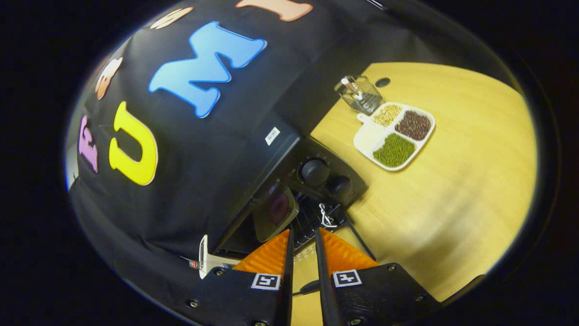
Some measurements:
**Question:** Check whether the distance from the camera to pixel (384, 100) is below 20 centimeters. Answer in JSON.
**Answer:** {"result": false}

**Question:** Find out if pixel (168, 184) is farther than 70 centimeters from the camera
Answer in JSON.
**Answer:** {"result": false}

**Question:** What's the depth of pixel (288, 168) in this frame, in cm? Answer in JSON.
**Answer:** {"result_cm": 20.0}

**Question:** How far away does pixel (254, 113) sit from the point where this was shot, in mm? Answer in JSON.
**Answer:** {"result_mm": 456}

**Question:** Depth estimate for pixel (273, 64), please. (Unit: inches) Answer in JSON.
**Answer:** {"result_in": 15.4}

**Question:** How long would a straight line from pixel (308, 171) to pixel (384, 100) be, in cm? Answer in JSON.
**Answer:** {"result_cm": 33.8}

